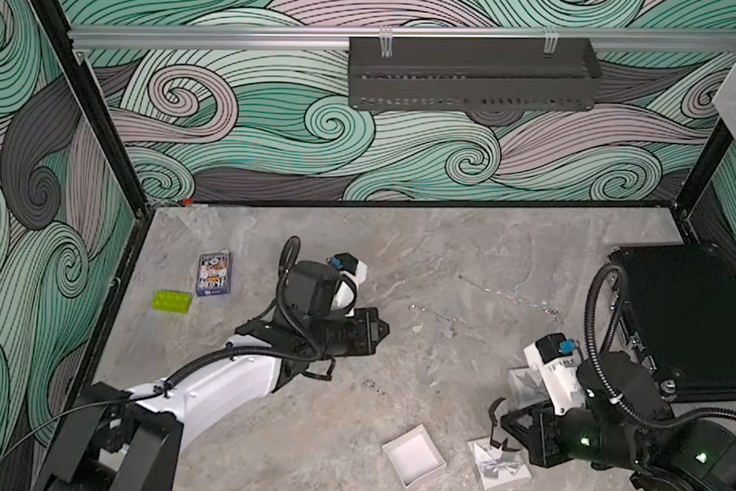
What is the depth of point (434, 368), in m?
0.987
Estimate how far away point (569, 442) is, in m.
0.643
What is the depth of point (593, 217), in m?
1.217
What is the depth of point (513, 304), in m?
1.076
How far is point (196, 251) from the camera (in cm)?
115.8
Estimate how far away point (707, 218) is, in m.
1.203
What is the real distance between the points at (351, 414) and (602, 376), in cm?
48.3
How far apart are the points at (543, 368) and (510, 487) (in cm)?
26.6
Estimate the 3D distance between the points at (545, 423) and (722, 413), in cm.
17.8
